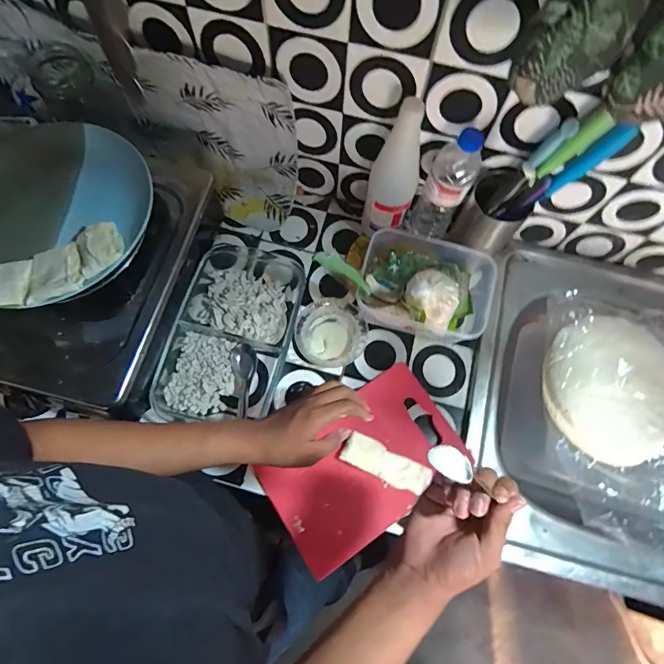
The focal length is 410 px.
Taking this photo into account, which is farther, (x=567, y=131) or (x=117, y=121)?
(x=117, y=121)

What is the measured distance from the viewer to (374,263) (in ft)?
2.271

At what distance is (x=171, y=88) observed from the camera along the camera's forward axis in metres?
0.601

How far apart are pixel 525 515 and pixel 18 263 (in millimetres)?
752

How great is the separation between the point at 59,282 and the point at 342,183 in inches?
18.01

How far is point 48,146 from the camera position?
559 millimetres

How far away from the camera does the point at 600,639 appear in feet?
4.039

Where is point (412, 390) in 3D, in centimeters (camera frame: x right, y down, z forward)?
(12.8, 9.3, 64.3)

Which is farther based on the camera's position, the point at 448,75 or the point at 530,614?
the point at 530,614

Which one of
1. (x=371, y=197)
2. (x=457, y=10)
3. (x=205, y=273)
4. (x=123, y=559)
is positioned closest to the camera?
(x=123, y=559)

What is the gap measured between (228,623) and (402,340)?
45.0cm

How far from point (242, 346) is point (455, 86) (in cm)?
45.6

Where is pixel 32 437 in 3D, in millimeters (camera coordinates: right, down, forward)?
(-294, 103, 398)

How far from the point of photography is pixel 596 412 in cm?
57.1

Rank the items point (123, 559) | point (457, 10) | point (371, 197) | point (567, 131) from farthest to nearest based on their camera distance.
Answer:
point (371, 197) → point (567, 131) → point (457, 10) → point (123, 559)

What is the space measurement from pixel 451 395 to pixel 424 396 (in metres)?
0.044

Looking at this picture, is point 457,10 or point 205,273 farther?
point 205,273

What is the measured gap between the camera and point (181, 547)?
1.110ft

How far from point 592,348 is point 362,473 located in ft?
1.262

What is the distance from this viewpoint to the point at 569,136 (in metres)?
0.485

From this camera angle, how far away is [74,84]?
595 mm

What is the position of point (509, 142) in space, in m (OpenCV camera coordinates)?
(0.239, -0.255, 0.547)

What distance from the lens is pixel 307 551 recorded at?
556 millimetres
